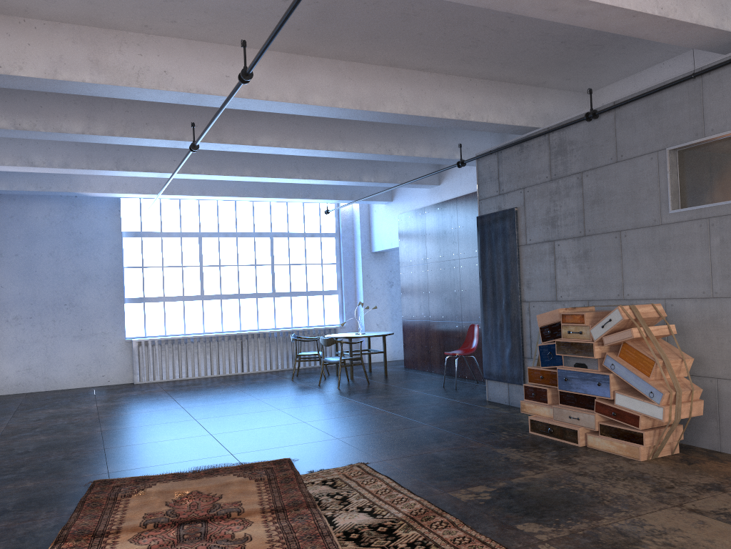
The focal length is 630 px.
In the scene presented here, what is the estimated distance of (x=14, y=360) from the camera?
38.0 feet

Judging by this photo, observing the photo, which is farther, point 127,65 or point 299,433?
point 299,433

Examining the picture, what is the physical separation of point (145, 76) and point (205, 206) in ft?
25.3

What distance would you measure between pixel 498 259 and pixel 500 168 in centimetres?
118

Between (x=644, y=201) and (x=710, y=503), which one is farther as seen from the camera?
(x=644, y=201)

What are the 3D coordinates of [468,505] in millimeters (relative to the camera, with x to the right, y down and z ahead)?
(529, 1501, 4371)

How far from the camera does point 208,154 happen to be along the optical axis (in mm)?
9755

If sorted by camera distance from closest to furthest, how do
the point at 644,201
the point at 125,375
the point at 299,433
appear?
the point at 644,201
the point at 299,433
the point at 125,375

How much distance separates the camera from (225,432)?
7228 mm

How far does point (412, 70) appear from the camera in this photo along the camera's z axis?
702 centimetres

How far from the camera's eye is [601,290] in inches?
262

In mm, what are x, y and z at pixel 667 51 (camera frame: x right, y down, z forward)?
(2966, -2546, 6813)

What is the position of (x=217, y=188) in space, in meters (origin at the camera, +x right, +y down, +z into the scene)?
(-3.25, -1.85, 11.73)

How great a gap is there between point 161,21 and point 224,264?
8250mm

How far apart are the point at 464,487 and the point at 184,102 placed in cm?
446

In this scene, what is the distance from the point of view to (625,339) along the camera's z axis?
5367 mm

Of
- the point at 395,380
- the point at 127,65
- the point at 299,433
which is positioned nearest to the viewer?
the point at 127,65

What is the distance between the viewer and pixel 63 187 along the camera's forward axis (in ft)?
34.8

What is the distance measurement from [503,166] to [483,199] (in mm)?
588

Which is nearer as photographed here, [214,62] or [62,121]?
[214,62]

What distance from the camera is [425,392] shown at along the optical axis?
960 cm

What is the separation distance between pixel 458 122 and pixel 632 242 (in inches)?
97.0

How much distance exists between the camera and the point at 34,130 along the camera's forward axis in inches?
275
